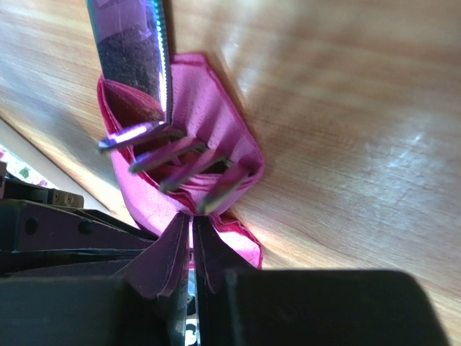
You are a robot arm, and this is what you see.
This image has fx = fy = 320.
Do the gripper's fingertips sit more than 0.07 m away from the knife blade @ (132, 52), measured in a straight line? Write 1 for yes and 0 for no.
1
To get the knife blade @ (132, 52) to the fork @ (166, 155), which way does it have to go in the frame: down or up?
down
